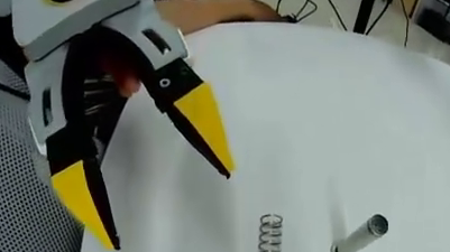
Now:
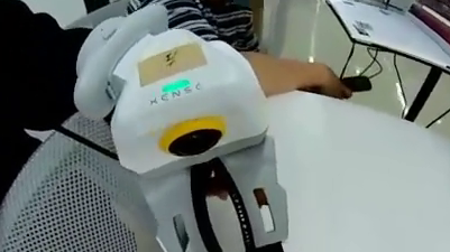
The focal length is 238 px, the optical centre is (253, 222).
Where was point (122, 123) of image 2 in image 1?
moved
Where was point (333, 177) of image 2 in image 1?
[255, 76]
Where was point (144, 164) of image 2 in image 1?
moved
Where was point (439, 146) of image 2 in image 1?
[382, 47]
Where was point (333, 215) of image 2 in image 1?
[259, 107]
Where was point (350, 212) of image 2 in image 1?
[280, 101]
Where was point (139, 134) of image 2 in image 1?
moved
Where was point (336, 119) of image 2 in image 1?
[256, 35]
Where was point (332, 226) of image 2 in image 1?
[259, 117]
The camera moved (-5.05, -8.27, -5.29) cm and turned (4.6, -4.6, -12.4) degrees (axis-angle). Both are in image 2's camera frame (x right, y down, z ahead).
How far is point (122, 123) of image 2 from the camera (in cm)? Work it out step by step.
Same point in image 1: it moved, so can't triangulate
Depth by eye ≈ 6.8 cm
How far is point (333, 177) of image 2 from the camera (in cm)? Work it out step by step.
Same point in image 1: (255, 76)
Lens distortion: too large to triangulate
Depth by eye ≈ 30.0 cm
